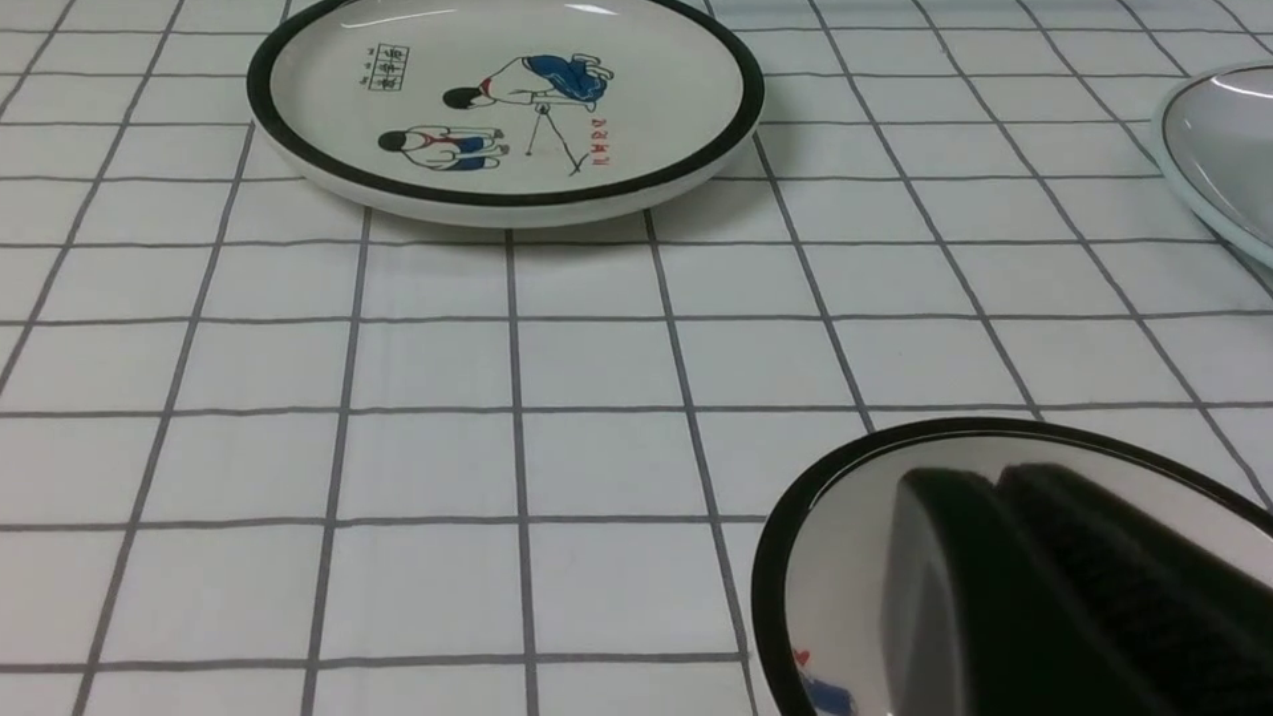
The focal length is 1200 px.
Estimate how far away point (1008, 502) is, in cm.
10.6
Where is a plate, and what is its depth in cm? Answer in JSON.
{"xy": [483, 96], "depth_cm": 46.0}
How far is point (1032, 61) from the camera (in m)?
0.51
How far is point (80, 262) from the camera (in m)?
0.38
